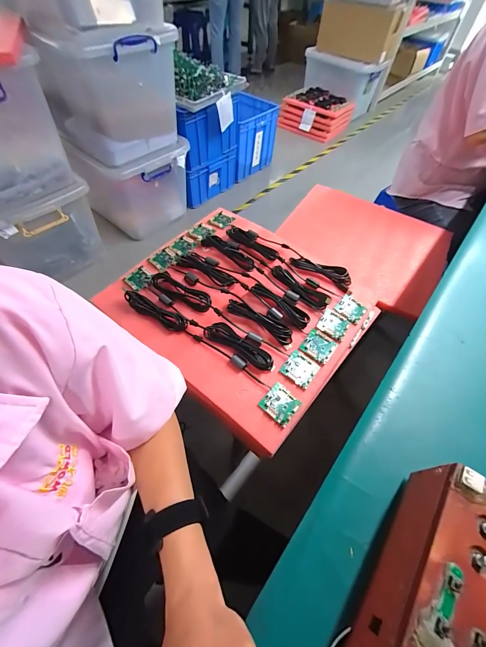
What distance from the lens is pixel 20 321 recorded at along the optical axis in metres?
0.15

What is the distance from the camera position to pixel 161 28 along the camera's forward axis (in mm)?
988

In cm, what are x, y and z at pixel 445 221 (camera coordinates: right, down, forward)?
(71.4, -36.0, 97.8)

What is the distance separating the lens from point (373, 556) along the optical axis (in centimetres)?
24.1

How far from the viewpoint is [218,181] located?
6.001ft

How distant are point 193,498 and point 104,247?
172.5 centimetres

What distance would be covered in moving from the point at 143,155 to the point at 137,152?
34mm

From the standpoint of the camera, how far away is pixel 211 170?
1.71 metres

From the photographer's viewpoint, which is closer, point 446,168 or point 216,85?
point 446,168

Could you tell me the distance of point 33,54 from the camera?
2.889 ft

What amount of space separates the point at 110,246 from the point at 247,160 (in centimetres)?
109.4

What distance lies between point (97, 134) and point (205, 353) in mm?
1178

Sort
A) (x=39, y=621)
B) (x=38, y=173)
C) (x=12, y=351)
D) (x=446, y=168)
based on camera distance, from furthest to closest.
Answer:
(x=38, y=173) > (x=446, y=168) > (x=39, y=621) > (x=12, y=351)

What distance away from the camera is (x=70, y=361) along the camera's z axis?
0.18 m

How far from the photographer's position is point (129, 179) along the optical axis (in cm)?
129.9

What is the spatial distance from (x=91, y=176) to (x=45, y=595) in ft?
5.03

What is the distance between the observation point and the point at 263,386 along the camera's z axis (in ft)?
1.66

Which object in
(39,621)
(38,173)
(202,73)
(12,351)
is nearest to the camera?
(12,351)

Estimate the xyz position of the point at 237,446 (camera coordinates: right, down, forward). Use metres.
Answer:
(-0.018, 0.442, 0.994)

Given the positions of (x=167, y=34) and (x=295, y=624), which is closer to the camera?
(x=295, y=624)

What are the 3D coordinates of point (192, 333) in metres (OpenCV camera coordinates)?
(-0.100, 0.021, 0.552)

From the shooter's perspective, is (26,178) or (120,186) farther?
(120,186)

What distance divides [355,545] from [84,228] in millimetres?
1490
